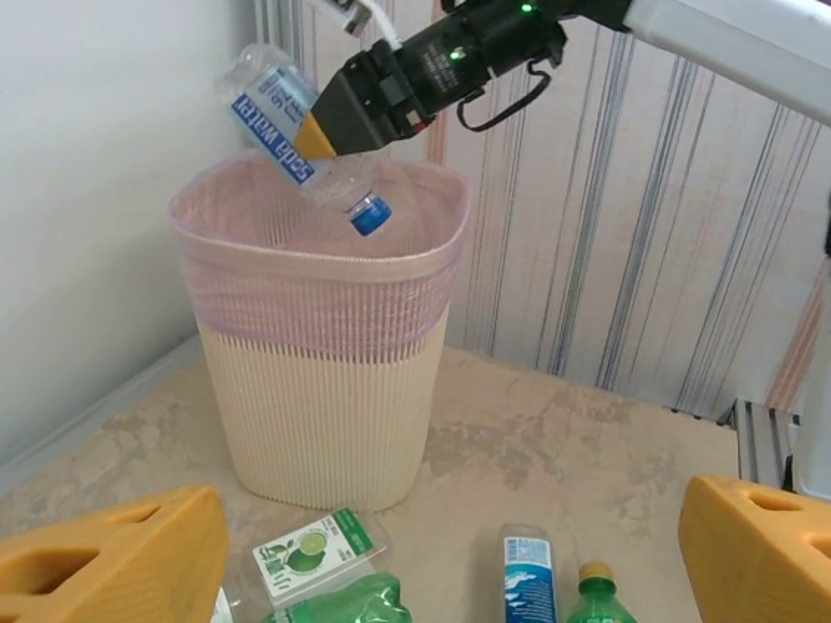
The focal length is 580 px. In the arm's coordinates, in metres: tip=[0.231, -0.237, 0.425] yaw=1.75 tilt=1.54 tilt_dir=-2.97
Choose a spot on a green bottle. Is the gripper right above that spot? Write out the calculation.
Green bottle: pixel (338, 616)
Going straight down, the gripper lands: below the picture
Offset right in the picture ≈ -0.062 m
Offset up in the picture ≈ 0.202 m
Picture right, in the arm's axes = (cos(yaw), sin(yaw)) = (cos(1.75), sin(1.75)) = (-0.178, 0.984)
Picture up, in the arm's axes = (-sin(yaw), cos(yaw)) = (-0.984, -0.178)
Move = offset right × picture right + offset up × picture up = -0.062 × (-0.178, 0.984) + 0.202 × (-0.984, -0.178) = (-0.188, -0.097) m
Target = tip + move = (0.231, -0.237) + (-0.188, -0.097) = (0.043, -0.334) m
Distance to move = √((-0.188)² + (-0.097)²) = 0.212 m
Lined up (within 0.02 m)? 0.212 ≥ 0.02, so no
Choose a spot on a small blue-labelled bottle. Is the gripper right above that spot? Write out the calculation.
Small blue-labelled bottle: pixel (526, 594)
Going straight down, the gripper lands: below the picture
Offset right in the picture ≈ 0.085 m
Offset up in the picture ≈ 0.228 m
Picture right, in the arm's axes = (cos(yaw), sin(yaw)) = (cos(1.75), sin(1.75)) = (-0.178, 0.984)
Picture up, in the arm's axes = (-sin(yaw), cos(yaw)) = (-0.984, -0.178)
Move = offset right × picture right + offset up × picture up = 0.085 × (-0.178, 0.984) + 0.228 × (-0.984, -0.178) = (-0.239, 0.043) m
Target = tip + move = (0.231, -0.237) + (-0.239, 0.043) = (-0.008, -0.194) m
Distance to move = √((-0.239)² + 0.043²) = 0.243 m
Lined up (within 0.02 m)? 0.243 ≥ 0.02, so no
